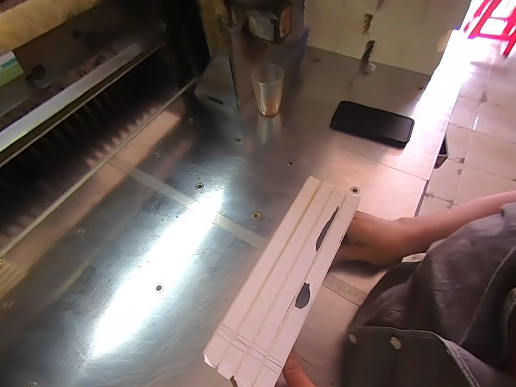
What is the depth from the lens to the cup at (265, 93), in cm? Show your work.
Edges: (269, 63), (264, 116)
Actual size across the view ≈ 12.3 cm
Size in pixels = √((269 - 264)² + (116 - 63)²) = 53 px
Focal length ≈ 260 px
Distance from the camera = focal length · actual size / size in pixels = 260 · 12.3 / 53 = 60.3 cm
